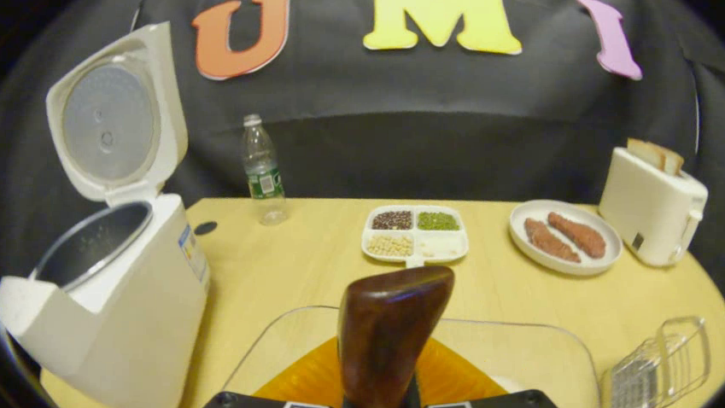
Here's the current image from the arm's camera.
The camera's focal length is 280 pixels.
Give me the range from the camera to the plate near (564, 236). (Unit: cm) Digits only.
36.5

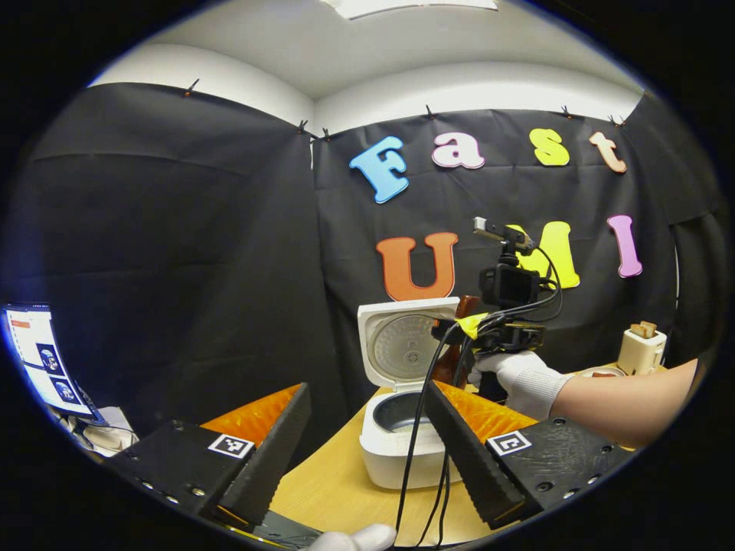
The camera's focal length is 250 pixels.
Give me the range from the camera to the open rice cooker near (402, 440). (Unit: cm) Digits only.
29.7

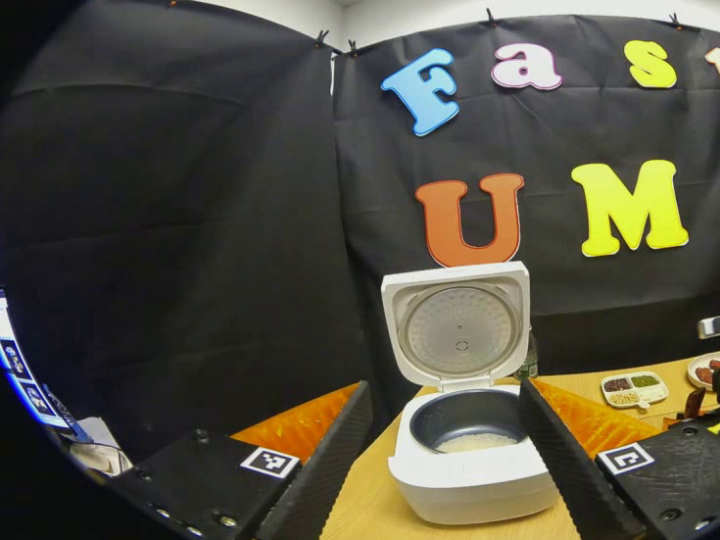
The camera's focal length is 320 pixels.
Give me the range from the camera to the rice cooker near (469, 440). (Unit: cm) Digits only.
44.3

